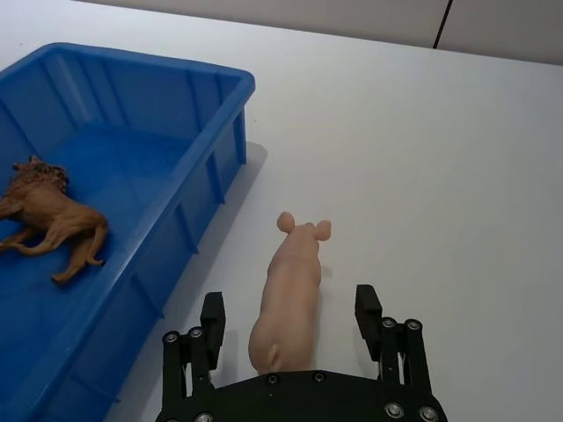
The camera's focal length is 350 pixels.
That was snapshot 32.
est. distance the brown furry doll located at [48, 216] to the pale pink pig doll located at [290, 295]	166 millimetres
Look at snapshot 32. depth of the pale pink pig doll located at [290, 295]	162 millimetres
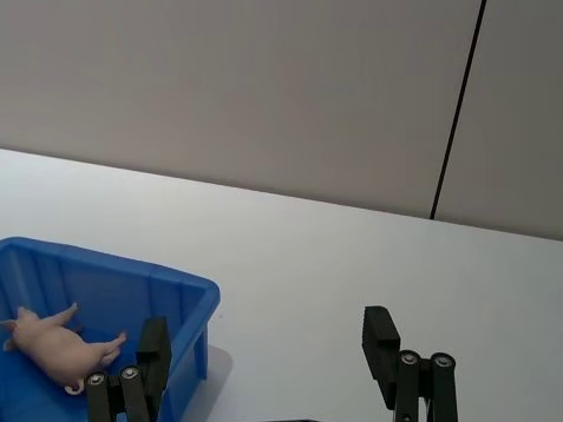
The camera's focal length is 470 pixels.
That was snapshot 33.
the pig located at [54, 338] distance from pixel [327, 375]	193 millimetres
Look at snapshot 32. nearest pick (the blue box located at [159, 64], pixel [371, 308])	pixel [371, 308]
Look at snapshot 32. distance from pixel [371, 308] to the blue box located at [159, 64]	230 millimetres
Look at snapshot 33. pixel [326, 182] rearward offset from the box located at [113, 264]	224 millimetres
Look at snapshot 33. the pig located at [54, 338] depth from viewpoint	309 millimetres
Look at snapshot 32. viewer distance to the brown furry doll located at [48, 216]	218 millimetres
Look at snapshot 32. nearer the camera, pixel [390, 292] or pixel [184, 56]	pixel [390, 292]
